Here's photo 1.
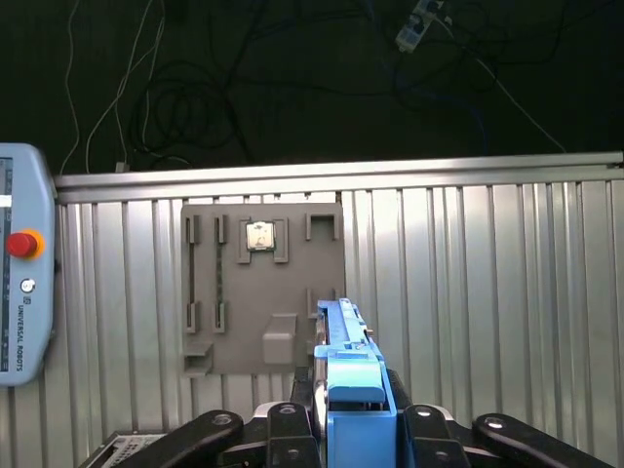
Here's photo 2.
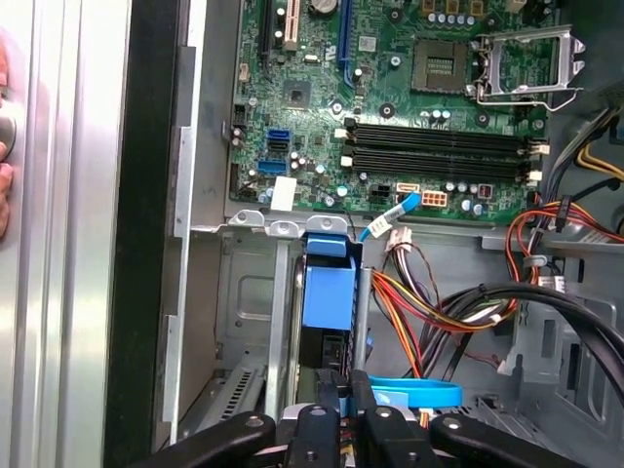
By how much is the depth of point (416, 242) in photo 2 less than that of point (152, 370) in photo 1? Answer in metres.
0.188 meters.
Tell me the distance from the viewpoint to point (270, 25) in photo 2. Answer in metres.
0.296 meters.
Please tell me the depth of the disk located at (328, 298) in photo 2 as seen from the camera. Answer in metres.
0.165 meters.
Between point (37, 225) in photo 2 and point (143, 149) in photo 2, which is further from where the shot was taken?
Point (37, 225) in photo 2.
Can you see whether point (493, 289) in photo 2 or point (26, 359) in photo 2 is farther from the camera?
Point (26, 359) in photo 2.
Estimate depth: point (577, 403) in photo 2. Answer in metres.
0.295 meters.
